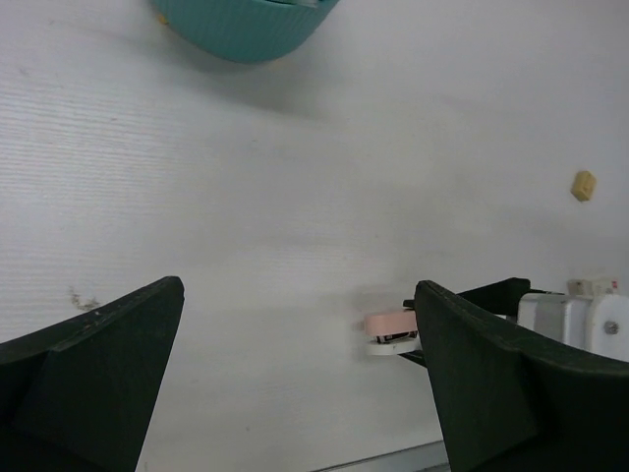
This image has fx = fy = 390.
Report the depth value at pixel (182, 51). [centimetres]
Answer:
29.1 centimetres.
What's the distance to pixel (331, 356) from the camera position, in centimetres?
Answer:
32.1 centimetres.
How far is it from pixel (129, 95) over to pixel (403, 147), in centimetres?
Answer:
24.1 centimetres.
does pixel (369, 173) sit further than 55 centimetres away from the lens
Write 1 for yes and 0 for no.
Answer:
0
